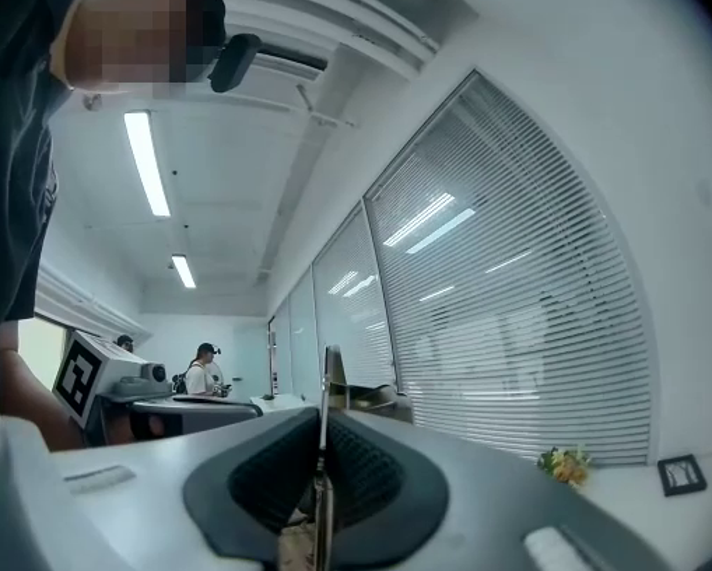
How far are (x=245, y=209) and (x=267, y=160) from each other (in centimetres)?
98.8

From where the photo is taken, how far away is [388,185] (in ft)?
4.64

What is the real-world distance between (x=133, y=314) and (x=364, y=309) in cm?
528.7

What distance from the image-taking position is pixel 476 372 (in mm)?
813

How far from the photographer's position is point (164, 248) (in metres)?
3.02

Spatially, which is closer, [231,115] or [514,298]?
[514,298]

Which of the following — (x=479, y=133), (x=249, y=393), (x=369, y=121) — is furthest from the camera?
(x=249, y=393)

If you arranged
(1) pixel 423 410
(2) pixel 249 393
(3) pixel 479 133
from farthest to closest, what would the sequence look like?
(2) pixel 249 393
(1) pixel 423 410
(3) pixel 479 133

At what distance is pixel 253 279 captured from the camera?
4885 mm

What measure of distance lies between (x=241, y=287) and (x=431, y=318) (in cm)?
514.0

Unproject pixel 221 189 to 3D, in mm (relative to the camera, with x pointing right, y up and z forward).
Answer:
(-1818, 1379, 2462)

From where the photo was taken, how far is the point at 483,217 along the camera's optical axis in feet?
2.78

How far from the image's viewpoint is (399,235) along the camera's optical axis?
129.7cm

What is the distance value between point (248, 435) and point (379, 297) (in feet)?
4.35

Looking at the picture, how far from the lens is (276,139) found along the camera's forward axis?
206.2 centimetres

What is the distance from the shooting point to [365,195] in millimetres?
1582

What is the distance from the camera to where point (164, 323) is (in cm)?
369.8

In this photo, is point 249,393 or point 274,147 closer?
point 274,147

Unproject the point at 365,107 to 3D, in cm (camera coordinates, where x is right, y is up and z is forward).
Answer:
(13.6, 158.8, 160.8)

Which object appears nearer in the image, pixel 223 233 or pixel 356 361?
pixel 356 361

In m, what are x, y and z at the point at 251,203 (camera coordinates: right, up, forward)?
(-1.557, 1.277, 2.874)

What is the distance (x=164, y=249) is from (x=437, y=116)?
4.58 meters

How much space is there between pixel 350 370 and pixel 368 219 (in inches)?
46.26
